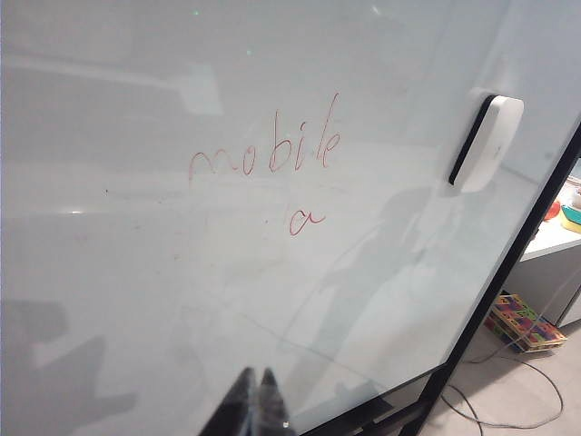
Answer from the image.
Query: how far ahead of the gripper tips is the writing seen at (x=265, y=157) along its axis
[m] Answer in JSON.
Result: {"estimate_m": 0.288}
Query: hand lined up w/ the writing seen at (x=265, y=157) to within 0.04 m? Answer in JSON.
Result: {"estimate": false}
